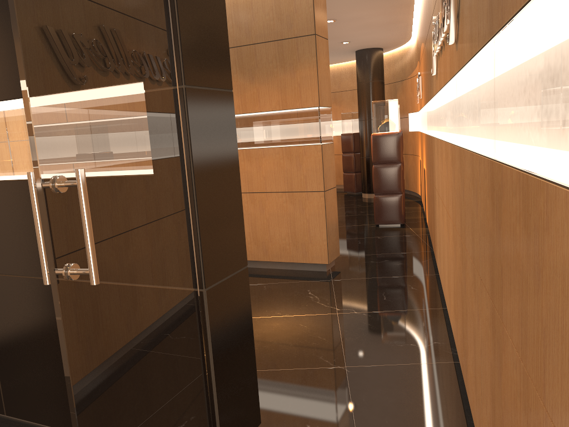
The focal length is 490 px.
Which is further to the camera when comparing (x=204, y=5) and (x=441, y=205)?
(x=441, y=205)

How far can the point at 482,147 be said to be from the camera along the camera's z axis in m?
1.94

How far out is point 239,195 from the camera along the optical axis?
2447 mm

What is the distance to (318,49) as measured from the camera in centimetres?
524

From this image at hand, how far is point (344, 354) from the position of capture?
3.53m

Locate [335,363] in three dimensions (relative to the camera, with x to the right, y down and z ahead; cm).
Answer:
(35, 104, 340)

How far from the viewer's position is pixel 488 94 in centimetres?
175

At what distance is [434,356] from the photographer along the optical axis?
11.2 feet

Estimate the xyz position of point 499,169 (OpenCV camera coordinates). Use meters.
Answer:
(0.68, -0.14, 1.56)

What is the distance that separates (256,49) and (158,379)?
14.5 feet

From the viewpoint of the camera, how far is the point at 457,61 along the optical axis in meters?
2.67

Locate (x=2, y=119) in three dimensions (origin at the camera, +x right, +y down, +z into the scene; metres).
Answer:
(-1.44, -0.48, 2.51)

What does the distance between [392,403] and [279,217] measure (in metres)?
3.13

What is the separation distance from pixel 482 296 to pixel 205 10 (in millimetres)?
1704

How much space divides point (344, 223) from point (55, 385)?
6.25 meters

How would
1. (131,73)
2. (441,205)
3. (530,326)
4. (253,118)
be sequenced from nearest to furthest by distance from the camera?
(530,326) < (131,73) < (441,205) < (253,118)

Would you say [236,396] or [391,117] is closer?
[236,396]

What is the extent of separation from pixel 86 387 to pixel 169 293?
1.80 feet

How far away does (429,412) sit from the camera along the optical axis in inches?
108

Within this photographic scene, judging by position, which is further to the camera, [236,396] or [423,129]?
[423,129]

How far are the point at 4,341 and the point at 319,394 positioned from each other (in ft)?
6.12

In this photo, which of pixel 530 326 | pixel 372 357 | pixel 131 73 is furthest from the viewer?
pixel 372 357

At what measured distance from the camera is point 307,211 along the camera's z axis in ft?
18.3
